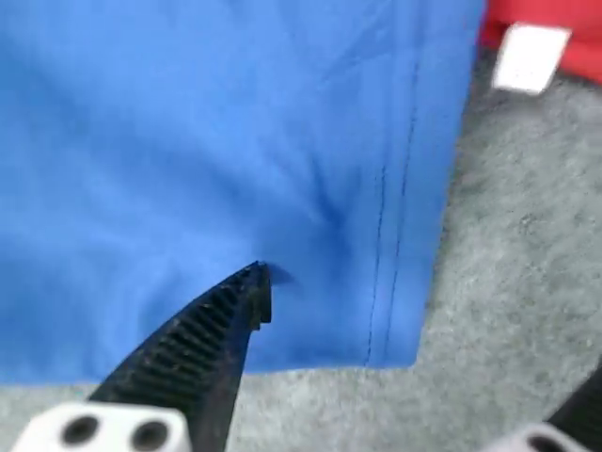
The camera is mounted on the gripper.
Compared with the white square tag at (532, 56), the spot at pixel (145, 252) is farther from the lens by 3.5 centimetres.
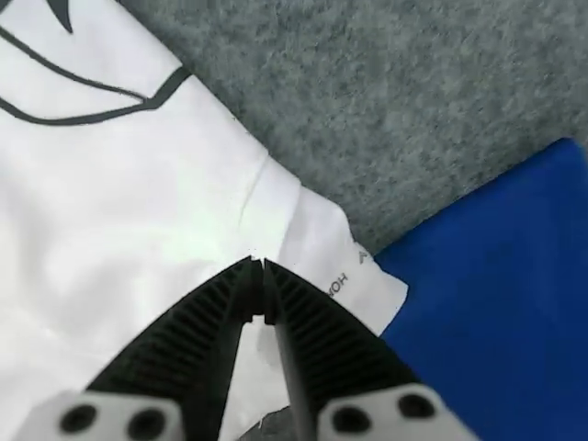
Compared with the spot at pixel (51, 203), the spot at pixel (78, 379) is farther from the lens by 2.4 centimetres.
